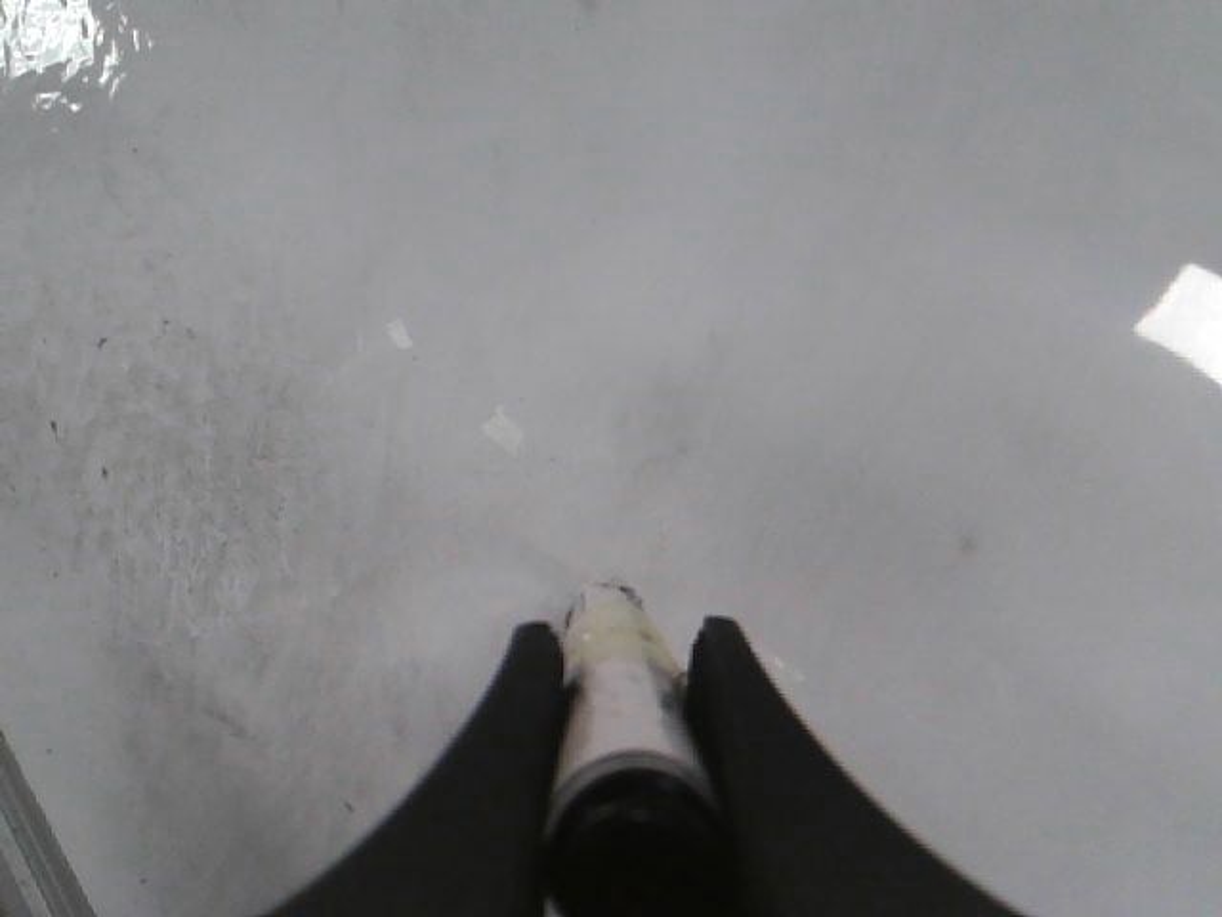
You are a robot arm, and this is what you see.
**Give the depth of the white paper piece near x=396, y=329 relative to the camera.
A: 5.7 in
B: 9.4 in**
B

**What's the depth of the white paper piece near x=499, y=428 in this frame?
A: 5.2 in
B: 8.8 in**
B

